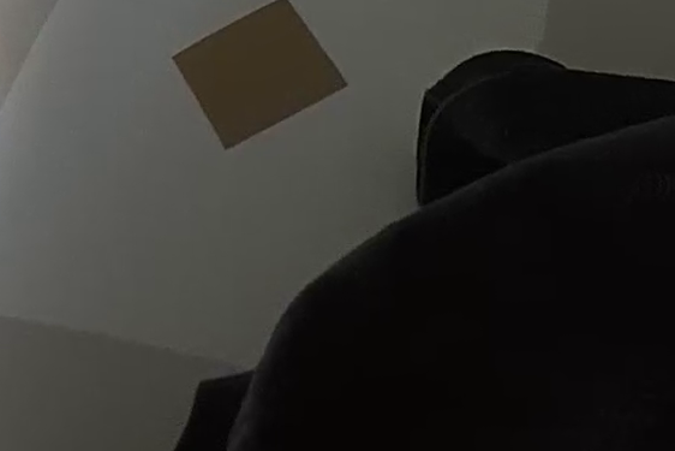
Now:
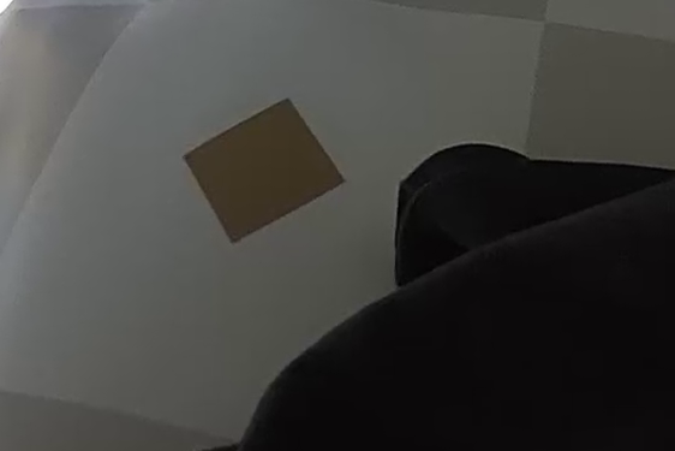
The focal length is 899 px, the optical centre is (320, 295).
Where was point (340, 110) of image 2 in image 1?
[342, 10]
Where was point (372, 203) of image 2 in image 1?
[380, 109]
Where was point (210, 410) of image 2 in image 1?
[214, 331]
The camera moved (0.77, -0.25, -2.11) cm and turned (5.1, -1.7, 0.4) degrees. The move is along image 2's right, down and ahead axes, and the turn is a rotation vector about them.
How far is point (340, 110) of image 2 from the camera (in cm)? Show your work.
In image 1: (342, 10)
Lens distortion: too large to triangulate
Depth ≈ 30.9 cm
